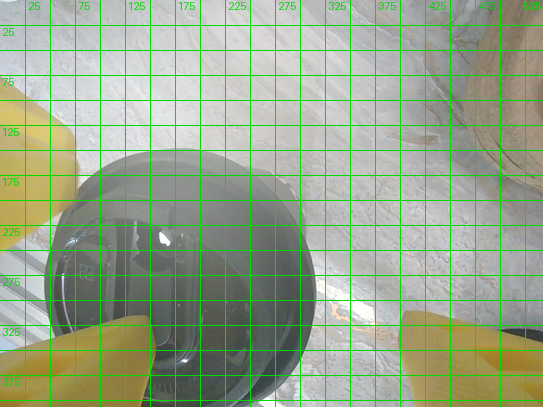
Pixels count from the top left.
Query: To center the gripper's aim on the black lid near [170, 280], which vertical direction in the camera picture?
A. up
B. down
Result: A.
